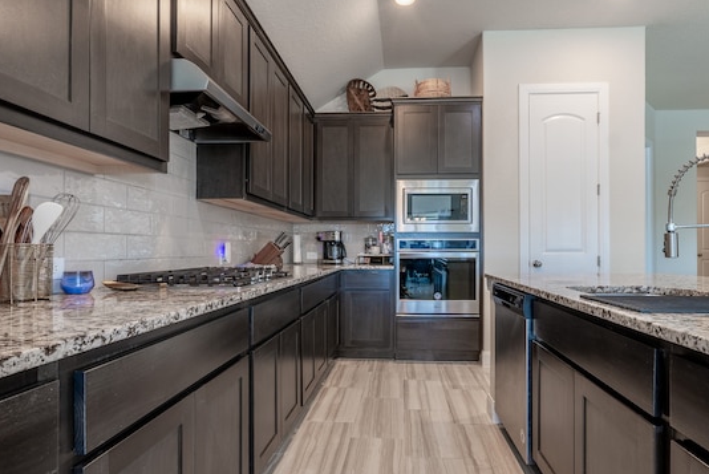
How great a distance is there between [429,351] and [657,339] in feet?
9.15

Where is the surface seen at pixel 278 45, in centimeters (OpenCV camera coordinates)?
(-53, -136, 284)

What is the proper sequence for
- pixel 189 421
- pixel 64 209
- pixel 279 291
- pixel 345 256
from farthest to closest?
pixel 345 256
pixel 279 291
pixel 64 209
pixel 189 421

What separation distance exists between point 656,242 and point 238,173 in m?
5.34

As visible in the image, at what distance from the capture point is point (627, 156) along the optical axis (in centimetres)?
317

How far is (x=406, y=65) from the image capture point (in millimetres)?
4145

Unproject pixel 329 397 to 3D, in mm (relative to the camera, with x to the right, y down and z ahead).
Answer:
(-163, 1114, 2642)

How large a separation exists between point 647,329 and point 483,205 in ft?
8.93

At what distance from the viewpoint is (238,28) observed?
219 centimetres

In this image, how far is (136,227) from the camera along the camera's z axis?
1.83 m

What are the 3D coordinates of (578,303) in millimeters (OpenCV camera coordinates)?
(649, 193, 1068)

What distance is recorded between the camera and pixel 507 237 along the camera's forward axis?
330 centimetres

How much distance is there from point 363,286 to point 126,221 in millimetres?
2185

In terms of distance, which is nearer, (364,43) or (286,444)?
(286,444)

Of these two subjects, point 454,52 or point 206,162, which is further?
point 454,52

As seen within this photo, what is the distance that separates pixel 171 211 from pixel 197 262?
0.37 meters

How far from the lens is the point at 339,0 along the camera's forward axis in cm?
280

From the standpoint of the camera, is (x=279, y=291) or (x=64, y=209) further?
(x=279, y=291)

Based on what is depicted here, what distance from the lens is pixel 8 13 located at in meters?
0.91

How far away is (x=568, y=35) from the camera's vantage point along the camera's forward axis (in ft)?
10.8

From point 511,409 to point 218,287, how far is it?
1.47m

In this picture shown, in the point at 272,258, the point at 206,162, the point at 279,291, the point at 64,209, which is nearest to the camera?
the point at 64,209

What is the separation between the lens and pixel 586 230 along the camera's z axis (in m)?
3.20
